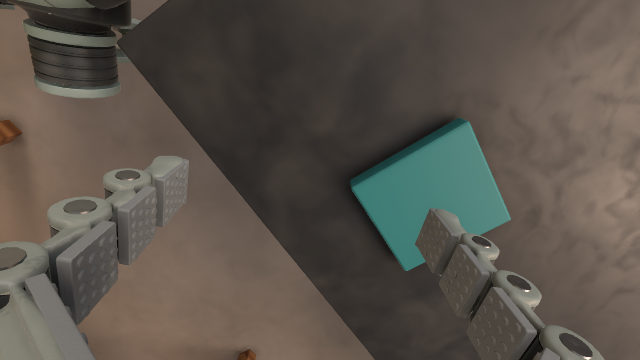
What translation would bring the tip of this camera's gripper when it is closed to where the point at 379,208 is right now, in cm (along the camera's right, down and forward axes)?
(4.6, 0.8, 6.4)

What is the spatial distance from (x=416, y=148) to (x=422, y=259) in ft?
0.29

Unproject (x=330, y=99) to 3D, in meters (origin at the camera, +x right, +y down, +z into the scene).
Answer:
(0.007, -0.052, 0.196)

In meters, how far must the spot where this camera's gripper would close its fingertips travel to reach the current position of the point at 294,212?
0.08

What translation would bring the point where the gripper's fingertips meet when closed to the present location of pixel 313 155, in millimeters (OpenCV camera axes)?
(0, -29, 62)

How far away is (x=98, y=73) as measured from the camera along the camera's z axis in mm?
386

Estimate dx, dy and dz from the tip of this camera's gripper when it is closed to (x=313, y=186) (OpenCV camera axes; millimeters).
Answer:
(0, -7, 71)

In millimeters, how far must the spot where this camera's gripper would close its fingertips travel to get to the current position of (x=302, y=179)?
70

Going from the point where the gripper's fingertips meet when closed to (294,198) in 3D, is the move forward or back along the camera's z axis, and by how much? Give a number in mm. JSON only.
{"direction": "forward", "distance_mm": 74}

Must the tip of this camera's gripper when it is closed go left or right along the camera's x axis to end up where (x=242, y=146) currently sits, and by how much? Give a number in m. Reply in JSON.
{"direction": "left", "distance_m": 0.048}

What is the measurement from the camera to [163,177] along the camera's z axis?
0.386 ft

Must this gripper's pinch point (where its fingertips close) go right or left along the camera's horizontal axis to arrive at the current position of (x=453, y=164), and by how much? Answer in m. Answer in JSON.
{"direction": "right", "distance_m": 0.093}

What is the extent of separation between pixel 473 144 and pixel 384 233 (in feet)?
0.28

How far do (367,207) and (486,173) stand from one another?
0.271 feet

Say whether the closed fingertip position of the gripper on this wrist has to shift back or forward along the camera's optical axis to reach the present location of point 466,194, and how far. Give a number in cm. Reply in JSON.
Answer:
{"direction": "forward", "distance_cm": 6.2}

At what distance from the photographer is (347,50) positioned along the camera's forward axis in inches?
7.28

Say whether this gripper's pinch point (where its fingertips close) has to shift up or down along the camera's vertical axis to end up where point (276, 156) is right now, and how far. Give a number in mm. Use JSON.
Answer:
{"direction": "up", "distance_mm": 28}

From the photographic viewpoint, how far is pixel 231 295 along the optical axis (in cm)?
122.5

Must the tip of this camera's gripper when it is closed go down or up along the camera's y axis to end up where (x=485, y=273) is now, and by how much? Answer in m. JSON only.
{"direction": "down", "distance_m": 0.021}

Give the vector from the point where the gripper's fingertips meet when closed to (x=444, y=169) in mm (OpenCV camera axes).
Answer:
(87, -19, 54)
